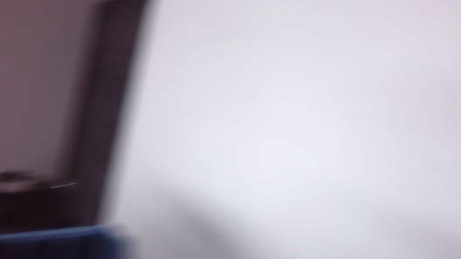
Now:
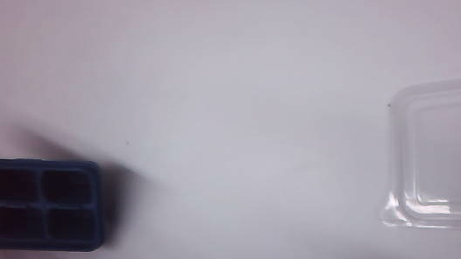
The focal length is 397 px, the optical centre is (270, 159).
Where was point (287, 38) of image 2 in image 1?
[406, 26]
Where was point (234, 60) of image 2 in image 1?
[351, 59]
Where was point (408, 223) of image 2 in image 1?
out of view
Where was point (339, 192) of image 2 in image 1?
out of view
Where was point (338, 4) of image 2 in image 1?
out of view
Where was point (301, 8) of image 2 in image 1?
out of view
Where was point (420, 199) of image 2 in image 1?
out of view
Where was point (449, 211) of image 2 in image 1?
out of view
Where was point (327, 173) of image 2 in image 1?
out of view
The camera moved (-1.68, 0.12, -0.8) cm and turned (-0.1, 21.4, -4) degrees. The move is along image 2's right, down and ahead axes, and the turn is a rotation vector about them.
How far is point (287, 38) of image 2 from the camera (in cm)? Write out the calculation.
In image 1: (406, 26)
Lens distortion: small
Without the rotation = (406, 26) rotated by (0.1, -21.4, 4) degrees = (261, 37)
Disparity in x = 261 - 287 = -26 px
Pixels from centre = 261 - 270 = -9 px
Depth = (focal length * move right - pixels from centre * move ahead) / disparity = (397 * (-1.68) - (-9) * (-0.8)) / (-26) = (-666.96 - 7.2) / (-26) = -674.16 / (-26) = 25.9 cm
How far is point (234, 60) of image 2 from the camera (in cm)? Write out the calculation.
In image 1: (351, 59)
Lens distortion: small
Without the rotation = (351, 59) rotated by (0.1, -21.4, 4) degrees = (208, 60)
Disparity in x = 208 - 234 = -26 px
Pixels from centre = 208 - 270 = -62 px
Depth = (focal length * move right - pixels from centre * move ahead) / disparity = (397 * (-1.68) - (-62) * (-0.8)) / (-26) = (-666.96 - 49.6) / (-26) = -716.56 / (-26) = 27.6 cm
